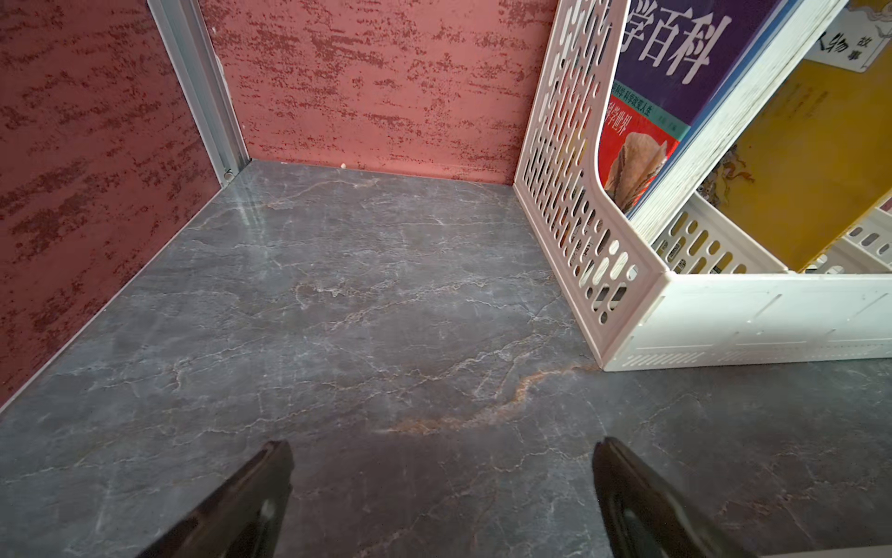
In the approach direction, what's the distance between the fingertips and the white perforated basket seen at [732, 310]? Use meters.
approx. 0.104 meters
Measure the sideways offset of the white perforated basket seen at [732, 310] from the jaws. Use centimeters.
18.2 centimeters to the right
